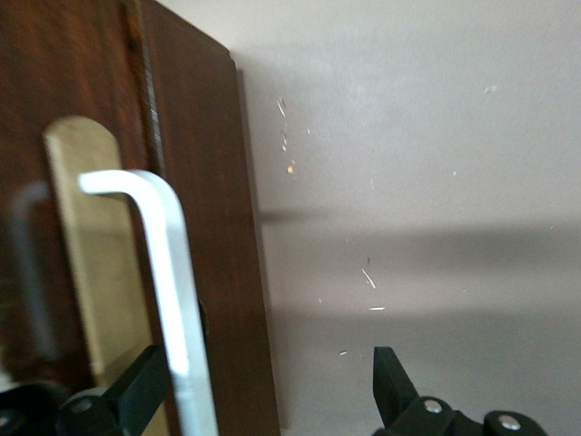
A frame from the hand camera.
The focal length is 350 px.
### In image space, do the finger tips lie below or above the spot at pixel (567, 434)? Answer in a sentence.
The finger tips appear above the spot at pixel (567, 434) in the image.

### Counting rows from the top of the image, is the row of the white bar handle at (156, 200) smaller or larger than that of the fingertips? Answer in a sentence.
The row number is smaller for the white bar handle at (156, 200).

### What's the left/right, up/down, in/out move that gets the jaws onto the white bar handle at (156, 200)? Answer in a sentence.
Travel 37 millimetres left, 73 millimetres up and 36 millimetres back.

